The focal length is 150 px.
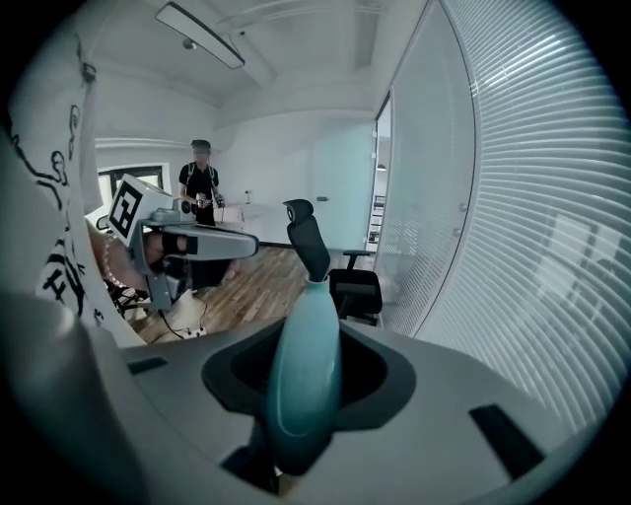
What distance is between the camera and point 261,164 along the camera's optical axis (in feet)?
8.286

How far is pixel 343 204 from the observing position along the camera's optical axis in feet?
8.345

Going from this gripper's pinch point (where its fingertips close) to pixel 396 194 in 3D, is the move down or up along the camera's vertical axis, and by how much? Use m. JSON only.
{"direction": "up", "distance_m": 0.529}

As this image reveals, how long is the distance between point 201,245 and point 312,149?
271.5 cm

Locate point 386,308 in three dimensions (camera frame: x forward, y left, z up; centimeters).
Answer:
(119.3, -64.9, -54.3)

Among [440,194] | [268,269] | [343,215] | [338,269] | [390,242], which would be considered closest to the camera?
[440,194]

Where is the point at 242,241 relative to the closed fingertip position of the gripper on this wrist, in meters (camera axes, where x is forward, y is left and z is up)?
(0.049, 0.074, 0.060)

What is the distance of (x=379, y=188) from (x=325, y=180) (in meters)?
0.969

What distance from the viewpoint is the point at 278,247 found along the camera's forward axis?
3.187 m

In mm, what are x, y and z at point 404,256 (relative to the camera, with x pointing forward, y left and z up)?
(980, -658, -68)

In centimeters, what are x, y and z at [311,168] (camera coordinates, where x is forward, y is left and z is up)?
(239.7, 6.0, 138.9)

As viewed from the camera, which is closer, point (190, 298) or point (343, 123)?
point (190, 298)

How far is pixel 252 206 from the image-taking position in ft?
8.996

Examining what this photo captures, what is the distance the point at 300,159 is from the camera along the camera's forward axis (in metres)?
2.369

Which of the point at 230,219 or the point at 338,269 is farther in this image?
the point at 230,219

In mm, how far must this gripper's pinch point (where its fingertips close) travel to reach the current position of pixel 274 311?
1641

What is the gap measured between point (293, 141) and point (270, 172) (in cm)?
69.9

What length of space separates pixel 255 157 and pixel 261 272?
218.0 centimetres

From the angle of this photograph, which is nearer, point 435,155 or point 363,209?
point 435,155

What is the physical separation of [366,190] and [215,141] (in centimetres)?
334.9

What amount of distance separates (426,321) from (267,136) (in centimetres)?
329.4

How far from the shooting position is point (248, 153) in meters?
2.481

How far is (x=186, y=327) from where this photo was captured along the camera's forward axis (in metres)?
1.122

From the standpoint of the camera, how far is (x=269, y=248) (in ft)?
10.412

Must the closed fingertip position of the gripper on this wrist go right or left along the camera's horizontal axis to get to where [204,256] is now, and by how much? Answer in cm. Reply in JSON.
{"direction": "left", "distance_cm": 11.4}

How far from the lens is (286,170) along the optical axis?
249.2 centimetres

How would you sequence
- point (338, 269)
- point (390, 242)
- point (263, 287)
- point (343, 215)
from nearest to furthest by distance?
point (390, 242), point (338, 269), point (263, 287), point (343, 215)
